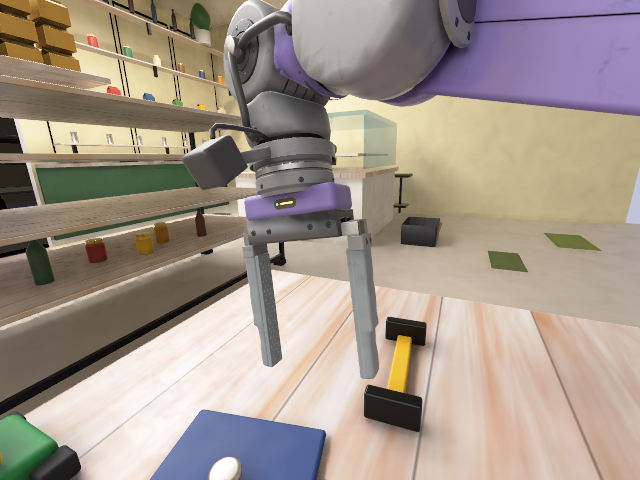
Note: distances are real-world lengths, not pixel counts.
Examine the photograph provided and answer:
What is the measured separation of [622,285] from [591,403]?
10.188ft

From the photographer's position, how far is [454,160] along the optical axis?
524.5cm

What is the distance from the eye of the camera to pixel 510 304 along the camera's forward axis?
2.205m

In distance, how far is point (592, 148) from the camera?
4.430 m

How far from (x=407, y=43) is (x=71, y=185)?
5881 millimetres

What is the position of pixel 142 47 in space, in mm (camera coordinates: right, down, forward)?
(-3216, -3487, 5377)

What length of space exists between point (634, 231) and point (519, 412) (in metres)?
5.638

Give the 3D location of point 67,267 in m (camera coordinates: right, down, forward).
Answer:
(-1.532, 0.167, 1.801)

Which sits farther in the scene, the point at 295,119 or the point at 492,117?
the point at 492,117

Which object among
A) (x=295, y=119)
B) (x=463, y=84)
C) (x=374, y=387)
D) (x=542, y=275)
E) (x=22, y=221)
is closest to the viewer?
(x=463, y=84)

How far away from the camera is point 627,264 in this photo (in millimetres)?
2925

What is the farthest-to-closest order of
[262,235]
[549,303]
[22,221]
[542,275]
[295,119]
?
[542,275] > [549,303] > [22,221] > [262,235] > [295,119]

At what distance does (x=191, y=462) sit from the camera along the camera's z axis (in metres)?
0.257

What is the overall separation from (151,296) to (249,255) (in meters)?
2.648

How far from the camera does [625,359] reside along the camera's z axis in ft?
1.256

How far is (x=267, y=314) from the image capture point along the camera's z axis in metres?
0.262

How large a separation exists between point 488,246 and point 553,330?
3585mm

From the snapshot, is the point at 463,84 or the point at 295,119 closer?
the point at 463,84

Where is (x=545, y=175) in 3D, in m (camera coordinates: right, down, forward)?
(3.609, -1.032, 4.750)

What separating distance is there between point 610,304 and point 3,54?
14.466 ft

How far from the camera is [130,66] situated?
5219 millimetres

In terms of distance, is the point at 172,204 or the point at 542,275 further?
the point at 542,275

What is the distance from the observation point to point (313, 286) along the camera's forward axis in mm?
625
